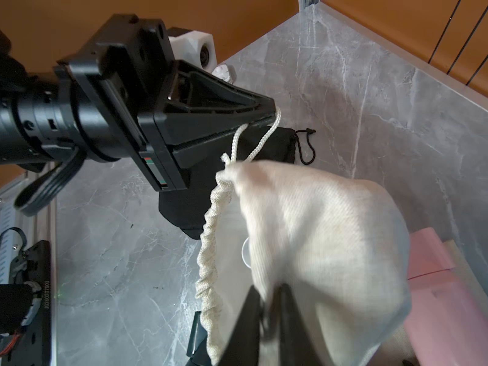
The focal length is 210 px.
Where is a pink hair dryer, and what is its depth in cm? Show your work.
Pixel: (453, 337)
Opposite edges: (407, 333), (471, 294)
Size in the image = √((471 − 407)² + (333 − 294)²) = 75 px
Physical size ≈ 6.2 cm
Distance from the camera = focal length × physical size / size in the image = 210 × 6.2 / 75 = 17.4 cm
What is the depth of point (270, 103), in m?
0.154
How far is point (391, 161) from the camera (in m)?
0.299
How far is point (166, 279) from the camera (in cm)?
30.2
